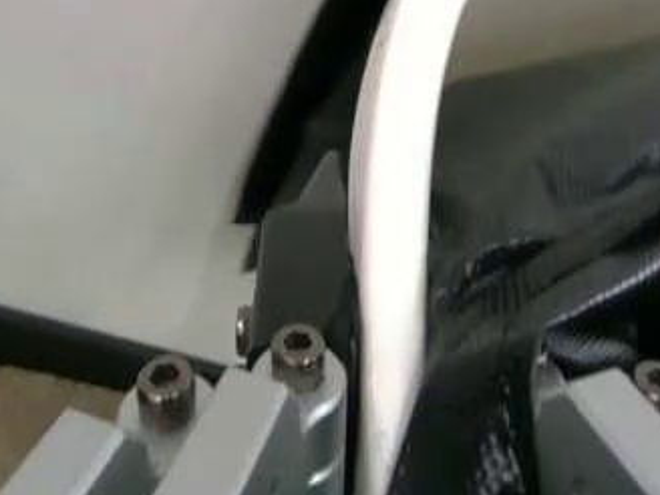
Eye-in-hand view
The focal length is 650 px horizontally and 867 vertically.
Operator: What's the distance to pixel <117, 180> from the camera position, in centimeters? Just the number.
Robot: 48.8
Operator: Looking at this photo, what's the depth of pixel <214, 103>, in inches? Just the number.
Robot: 18.6
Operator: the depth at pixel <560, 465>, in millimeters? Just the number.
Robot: 87
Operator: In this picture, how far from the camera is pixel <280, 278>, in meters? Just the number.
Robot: 0.106
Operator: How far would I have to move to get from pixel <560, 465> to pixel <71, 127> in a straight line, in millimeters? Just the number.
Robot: 431
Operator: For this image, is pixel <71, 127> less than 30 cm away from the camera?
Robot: no
